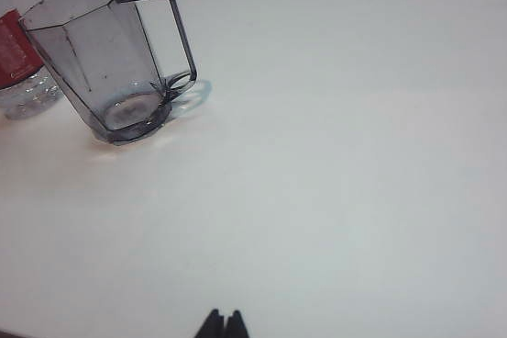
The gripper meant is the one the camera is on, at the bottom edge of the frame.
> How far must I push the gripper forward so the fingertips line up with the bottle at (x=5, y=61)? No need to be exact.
0.29 m
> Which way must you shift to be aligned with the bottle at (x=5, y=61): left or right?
left
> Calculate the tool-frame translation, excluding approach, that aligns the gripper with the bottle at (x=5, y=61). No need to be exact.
left: 0.23 m, down: 0.03 m
